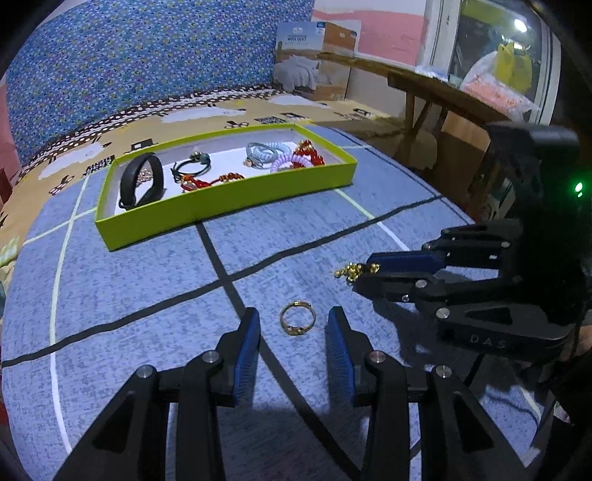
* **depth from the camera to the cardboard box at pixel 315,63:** 0.904 m
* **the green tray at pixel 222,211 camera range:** 0.196 m
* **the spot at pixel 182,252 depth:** 0.164 m
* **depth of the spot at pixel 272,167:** 0.248 m
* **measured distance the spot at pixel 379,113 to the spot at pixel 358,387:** 1.382 m
